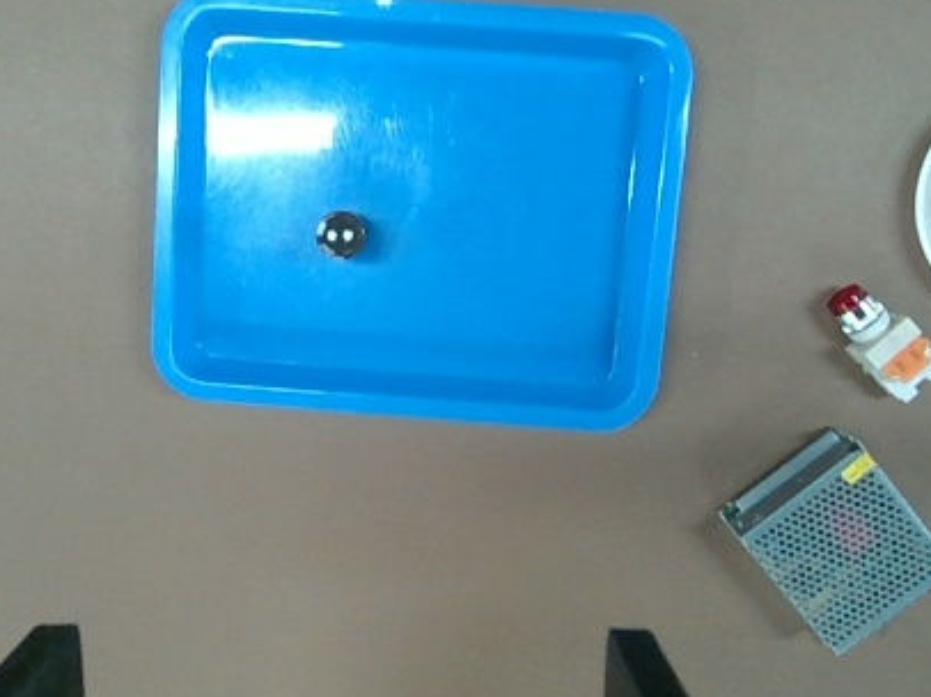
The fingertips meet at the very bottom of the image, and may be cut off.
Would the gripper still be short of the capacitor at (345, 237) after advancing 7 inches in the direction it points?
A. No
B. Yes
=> B
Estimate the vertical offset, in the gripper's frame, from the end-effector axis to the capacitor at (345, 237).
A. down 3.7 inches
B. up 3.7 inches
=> B
